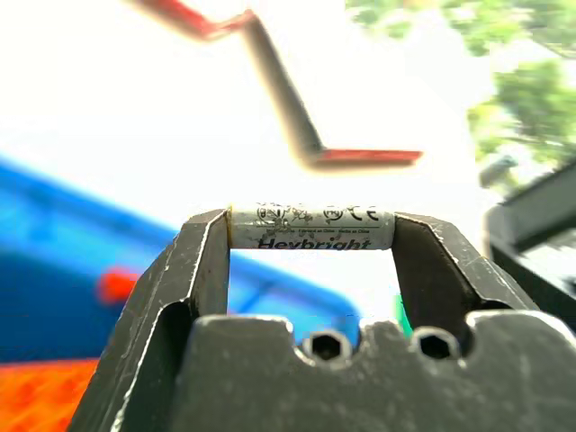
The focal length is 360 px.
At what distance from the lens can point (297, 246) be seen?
0.107m

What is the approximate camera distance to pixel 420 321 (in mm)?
79

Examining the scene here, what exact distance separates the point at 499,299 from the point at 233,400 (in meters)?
0.048

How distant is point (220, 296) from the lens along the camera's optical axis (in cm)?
8.3

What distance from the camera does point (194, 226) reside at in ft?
0.276

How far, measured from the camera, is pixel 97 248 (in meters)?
0.156

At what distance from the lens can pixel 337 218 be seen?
0.104m

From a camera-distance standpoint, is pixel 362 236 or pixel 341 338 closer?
pixel 341 338

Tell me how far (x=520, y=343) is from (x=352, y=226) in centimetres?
5.4

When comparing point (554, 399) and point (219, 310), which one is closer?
point (554, 399)

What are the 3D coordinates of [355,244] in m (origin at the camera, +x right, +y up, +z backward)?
(0.022, -0.009, -0.107)

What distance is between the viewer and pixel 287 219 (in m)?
0.104

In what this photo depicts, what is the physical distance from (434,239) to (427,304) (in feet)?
0.047

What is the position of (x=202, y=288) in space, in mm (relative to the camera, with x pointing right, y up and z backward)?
(-16, -14, -69)

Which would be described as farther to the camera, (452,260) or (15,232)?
(15,232)

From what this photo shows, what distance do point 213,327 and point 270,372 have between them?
12 mm

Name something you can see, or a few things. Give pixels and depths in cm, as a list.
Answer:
- single battery (312, 228): 10.5 cm

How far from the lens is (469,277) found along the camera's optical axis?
0.066 metres
